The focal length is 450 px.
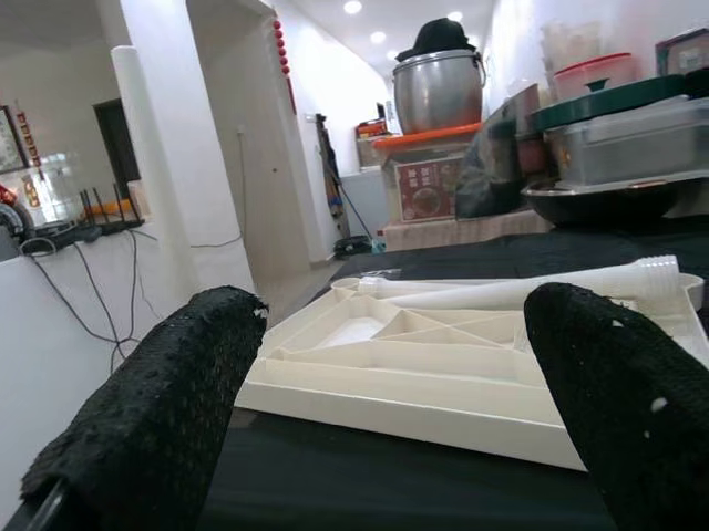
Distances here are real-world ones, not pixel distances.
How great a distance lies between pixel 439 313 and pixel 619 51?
109.1 centimetres

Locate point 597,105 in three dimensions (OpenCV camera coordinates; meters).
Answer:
(0.487, -0.323, 0.908)

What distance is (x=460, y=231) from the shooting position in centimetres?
130.5

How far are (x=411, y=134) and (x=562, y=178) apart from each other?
1.603 ft

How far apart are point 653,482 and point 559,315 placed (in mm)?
33

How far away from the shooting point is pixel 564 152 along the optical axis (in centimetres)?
98.6

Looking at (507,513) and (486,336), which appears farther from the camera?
(486,336)

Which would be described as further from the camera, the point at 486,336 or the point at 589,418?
the point at 486,336

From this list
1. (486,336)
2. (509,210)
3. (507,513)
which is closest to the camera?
(507,513)

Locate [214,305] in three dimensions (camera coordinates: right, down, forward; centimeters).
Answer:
(-2.7, 0.8, 8.5)

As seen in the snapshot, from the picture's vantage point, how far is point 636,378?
67mm

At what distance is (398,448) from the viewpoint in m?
0.374

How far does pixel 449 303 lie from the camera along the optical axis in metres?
0.583

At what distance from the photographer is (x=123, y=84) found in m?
0.430

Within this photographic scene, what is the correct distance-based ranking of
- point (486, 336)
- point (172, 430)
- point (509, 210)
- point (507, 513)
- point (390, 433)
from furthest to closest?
point (509, 210) → point (486, 336) → point (390, 433) → point (507, 513) → point (172, 430)

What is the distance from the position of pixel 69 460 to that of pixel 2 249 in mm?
1551

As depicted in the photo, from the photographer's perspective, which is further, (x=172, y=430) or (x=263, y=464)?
(x=263, y=464)

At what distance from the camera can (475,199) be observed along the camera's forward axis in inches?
50.06

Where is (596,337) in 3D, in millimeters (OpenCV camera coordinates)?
(41, 13, 77)

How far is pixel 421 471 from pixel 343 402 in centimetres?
8.9

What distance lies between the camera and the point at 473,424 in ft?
1.087

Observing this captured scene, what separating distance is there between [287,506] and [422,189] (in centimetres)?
109.5

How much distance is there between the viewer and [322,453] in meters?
0.386
